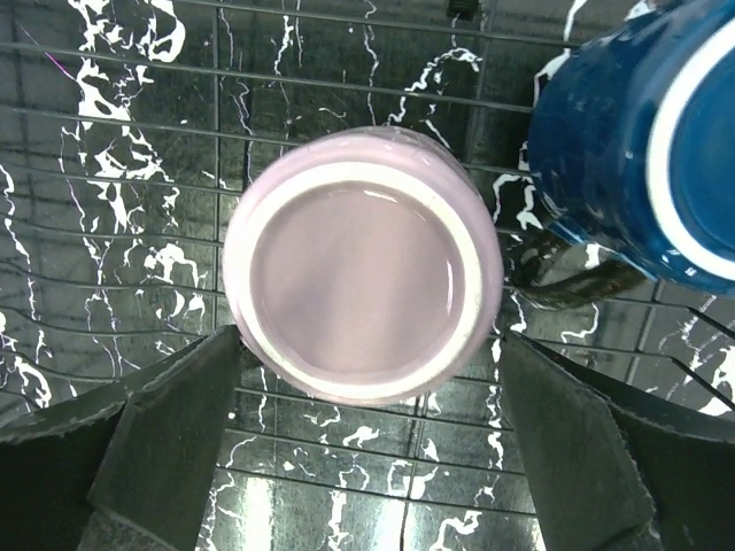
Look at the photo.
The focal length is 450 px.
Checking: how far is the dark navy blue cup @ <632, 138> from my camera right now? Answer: 0.111 meters
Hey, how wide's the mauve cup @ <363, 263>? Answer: 0.077 meters
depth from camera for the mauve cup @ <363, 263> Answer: 0.125 meters
